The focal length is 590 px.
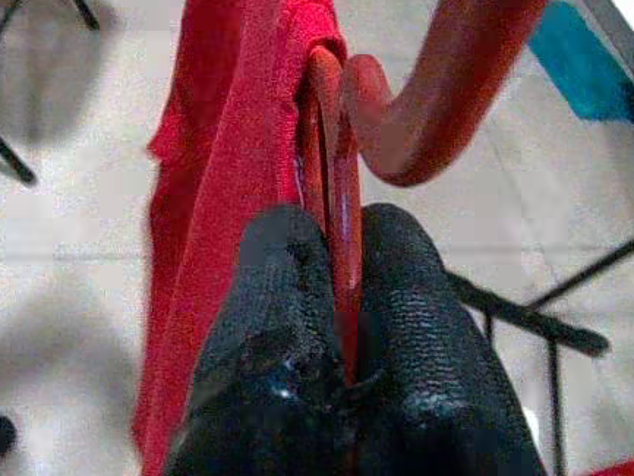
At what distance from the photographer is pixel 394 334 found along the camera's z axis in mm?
66

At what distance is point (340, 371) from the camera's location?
2.45 inches

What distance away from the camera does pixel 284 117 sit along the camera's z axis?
10.5 cm

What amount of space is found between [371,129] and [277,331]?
0.023m

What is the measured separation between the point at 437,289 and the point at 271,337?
2.1 cm

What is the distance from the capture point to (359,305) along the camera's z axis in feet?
0.238

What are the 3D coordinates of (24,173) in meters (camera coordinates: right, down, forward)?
(-0.463, -0.102, 0.904)

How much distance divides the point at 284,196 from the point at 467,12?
5.3cm

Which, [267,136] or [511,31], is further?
[267,136]

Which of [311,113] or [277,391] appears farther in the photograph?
[311,113]

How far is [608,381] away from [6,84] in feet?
3.916

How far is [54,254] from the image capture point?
2.855 feet

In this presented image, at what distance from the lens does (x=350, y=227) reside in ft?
0.257

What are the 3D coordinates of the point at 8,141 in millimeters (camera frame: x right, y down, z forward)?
(-505, -158, 927)

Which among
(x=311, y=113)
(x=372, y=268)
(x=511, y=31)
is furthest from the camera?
(x=311, y=113)

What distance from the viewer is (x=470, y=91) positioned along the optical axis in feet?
0.179

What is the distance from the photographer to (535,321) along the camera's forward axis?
3.659ft

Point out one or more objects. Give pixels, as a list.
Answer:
- red hanger [330, 180]
